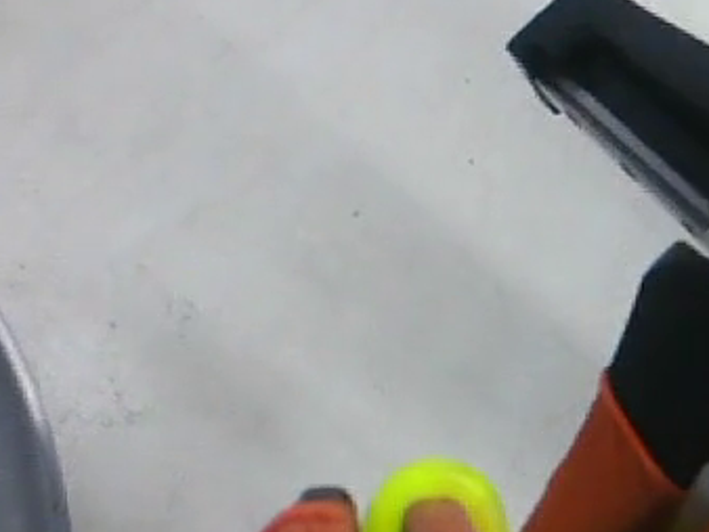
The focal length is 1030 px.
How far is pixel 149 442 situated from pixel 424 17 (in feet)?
0.475

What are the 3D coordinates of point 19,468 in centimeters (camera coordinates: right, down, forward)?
(-7.3, 4.4, 22.8)

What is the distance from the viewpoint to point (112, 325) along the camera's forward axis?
248 millimetres

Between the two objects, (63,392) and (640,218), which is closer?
(63,392)

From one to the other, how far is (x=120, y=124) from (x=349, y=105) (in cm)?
6.2

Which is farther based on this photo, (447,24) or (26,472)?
(447,24)

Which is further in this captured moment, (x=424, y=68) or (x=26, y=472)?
(x=424, y=68)

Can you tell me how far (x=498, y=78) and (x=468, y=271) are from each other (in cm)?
6.3

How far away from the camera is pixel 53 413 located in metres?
0.239

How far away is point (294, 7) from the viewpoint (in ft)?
0.952

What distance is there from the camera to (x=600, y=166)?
0.314 metres

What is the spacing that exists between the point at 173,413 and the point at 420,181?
94 mm

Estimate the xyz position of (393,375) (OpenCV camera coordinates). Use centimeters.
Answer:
(1.0, 2.9, 26.7)

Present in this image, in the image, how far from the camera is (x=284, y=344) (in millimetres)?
263

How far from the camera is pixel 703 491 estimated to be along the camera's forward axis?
0.482 feet

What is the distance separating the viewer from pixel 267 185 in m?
0.274

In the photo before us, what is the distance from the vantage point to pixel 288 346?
26.3 centimetres

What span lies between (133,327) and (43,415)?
0.102 ft

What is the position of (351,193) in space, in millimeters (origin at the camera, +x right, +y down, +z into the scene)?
(-1, -20, 281)

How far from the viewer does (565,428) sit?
28.4 centimetres
